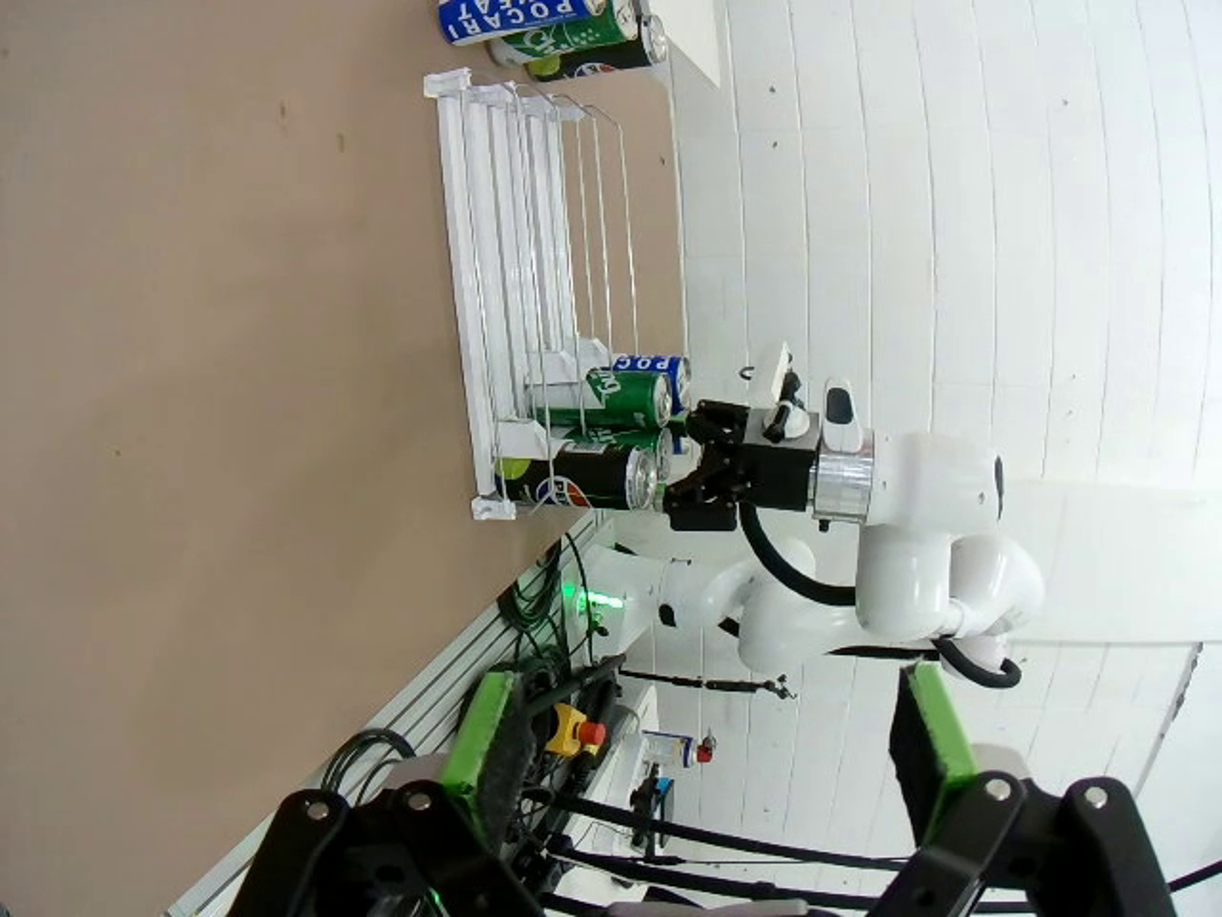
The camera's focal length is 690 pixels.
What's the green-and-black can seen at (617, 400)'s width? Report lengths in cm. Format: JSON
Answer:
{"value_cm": 5.3}
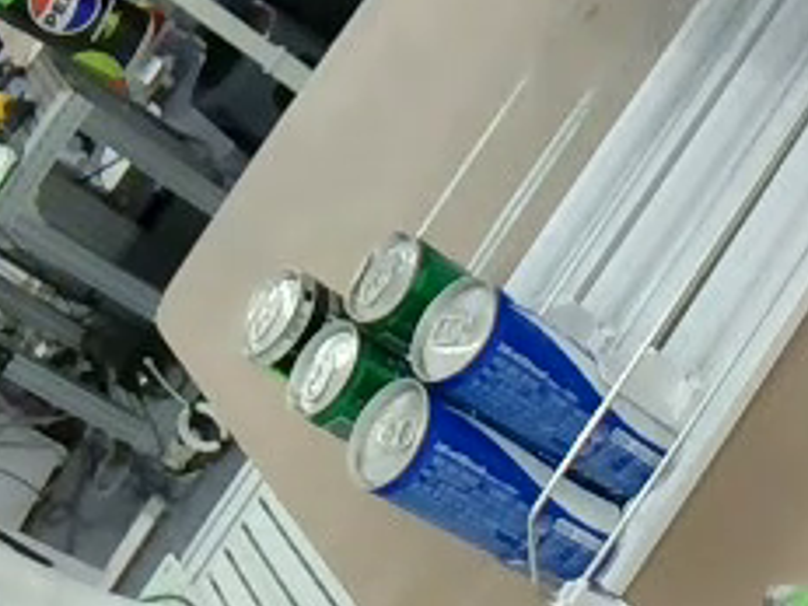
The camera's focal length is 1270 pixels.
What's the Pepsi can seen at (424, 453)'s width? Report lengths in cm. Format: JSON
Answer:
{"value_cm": 4.6}
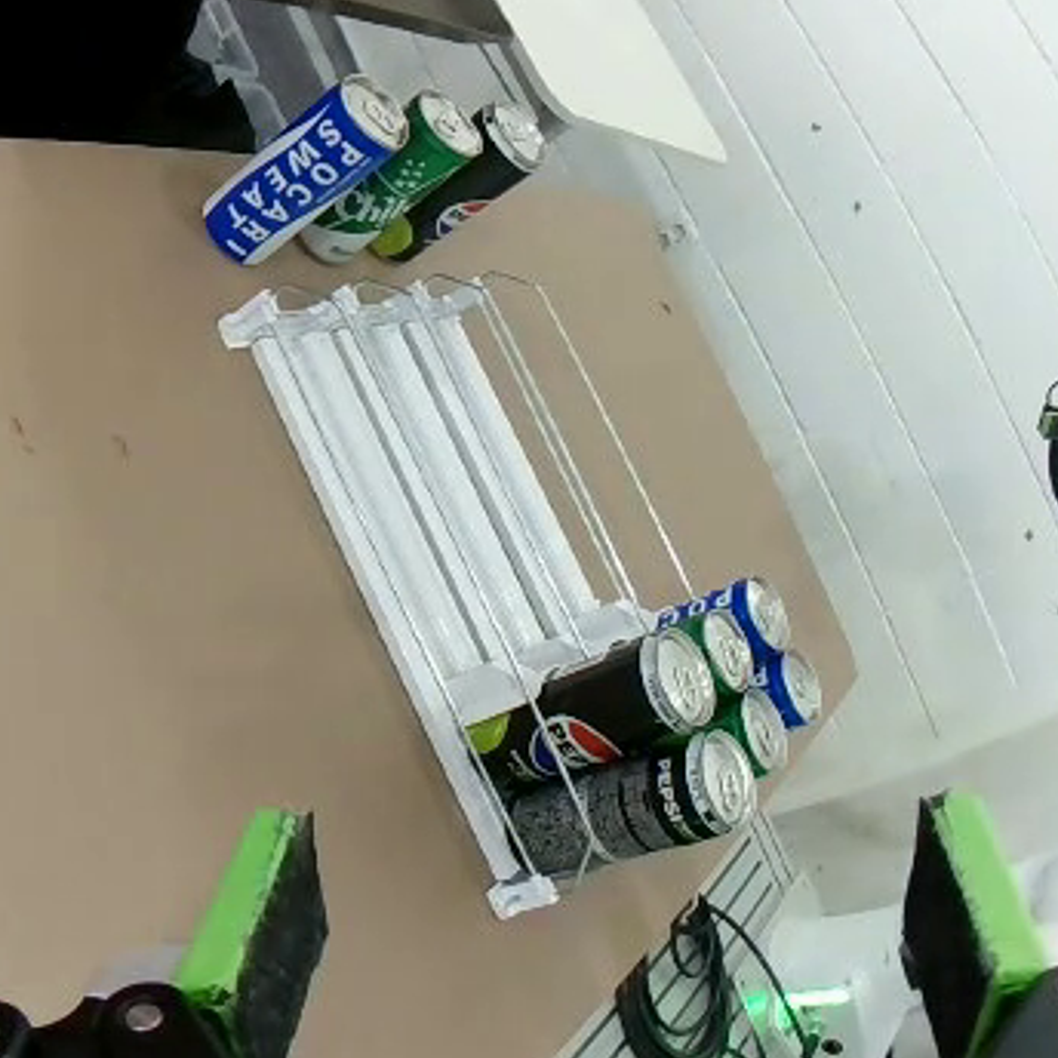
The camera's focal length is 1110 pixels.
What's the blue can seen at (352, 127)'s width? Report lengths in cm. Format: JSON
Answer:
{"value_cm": 5.1}
